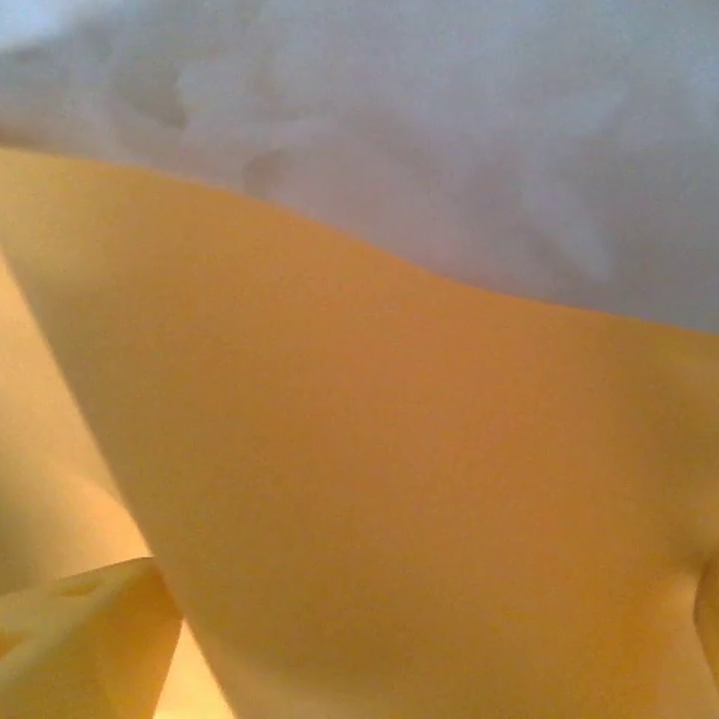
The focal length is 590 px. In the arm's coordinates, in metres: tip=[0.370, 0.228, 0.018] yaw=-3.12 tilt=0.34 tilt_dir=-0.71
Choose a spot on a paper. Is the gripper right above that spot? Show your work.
Paper: pixel (418, 493)
Spot straight below the gripper: (451, 565)
Error right in the image ≈ -0.006 m
Error up in the image ≈ 0.013 m
Image right, in the arm's axes = (cos(yaw), sin(yaw)) = (cos(-3.12), sin(-3.12)) = (-1.000, -0.022)
Image up, in the arm's axes = (-sin(yaw), cos(yaw)) = (0.022, -1.000)
Move = error right · image right + error up · image up = -0.006 · (-1.000, -0.022) + 0.013 · (0.022, -1.000) = (0.006, -0.013) m
New position = tip + move = (0.370, 0.228) + (0.006, -0.013) = (0.376, 0.215) m
Distance to move = √(0.006² + (-0.013)²) = 0.014 m
Lined up (within 0.02 m)? 0.014 < 0.02, so yes
